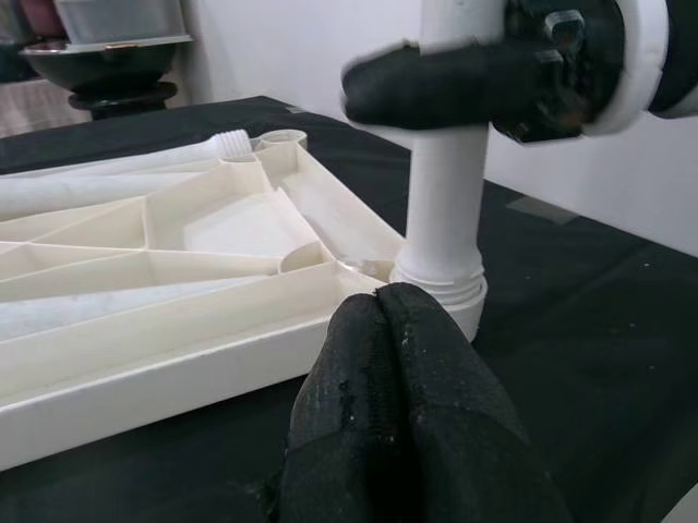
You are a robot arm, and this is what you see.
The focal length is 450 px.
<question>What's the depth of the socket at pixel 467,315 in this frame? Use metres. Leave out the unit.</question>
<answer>0.25</answer>
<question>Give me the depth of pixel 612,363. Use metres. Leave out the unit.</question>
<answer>0.26</answer>
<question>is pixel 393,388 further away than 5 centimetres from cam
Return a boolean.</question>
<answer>True</answer>
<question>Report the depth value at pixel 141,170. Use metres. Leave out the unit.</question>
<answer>0.44</answer>
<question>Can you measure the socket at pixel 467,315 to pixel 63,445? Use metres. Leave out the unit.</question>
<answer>0.20</answer>
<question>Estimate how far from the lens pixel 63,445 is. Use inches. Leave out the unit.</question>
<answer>8</answer>
